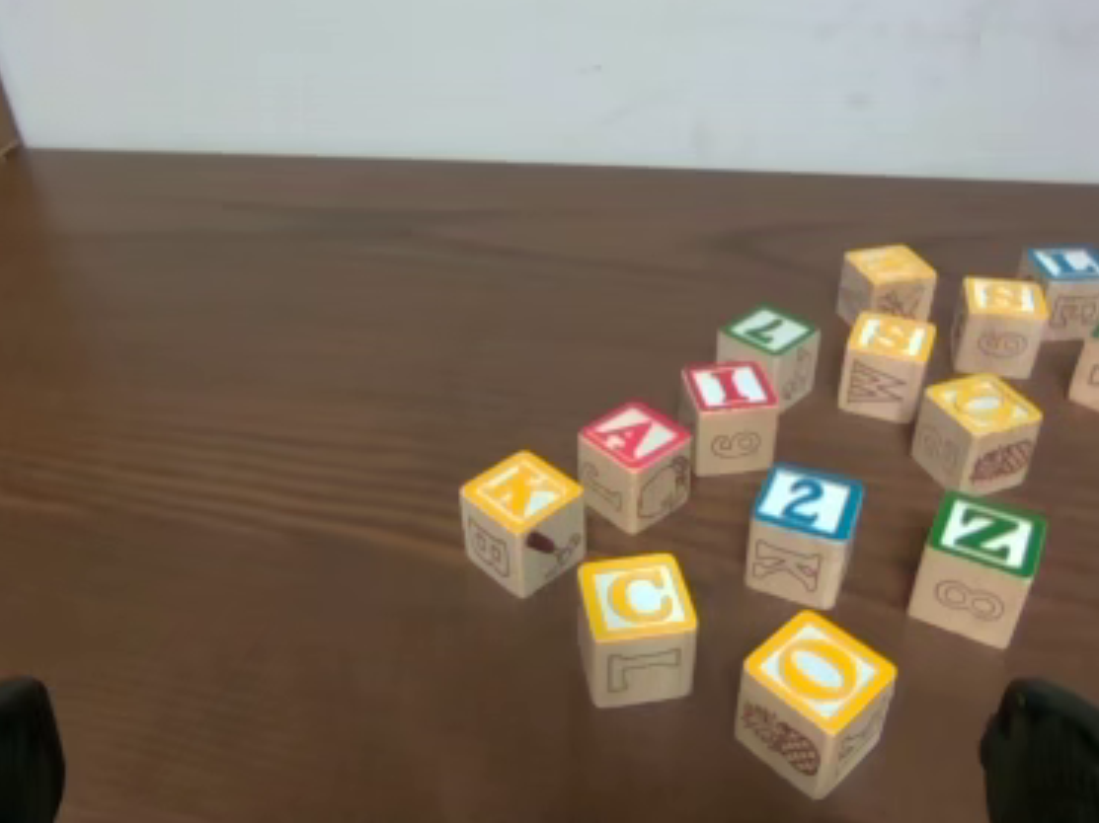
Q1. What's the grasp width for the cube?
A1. ~39 millimetres

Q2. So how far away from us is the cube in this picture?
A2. ~322 millimetres

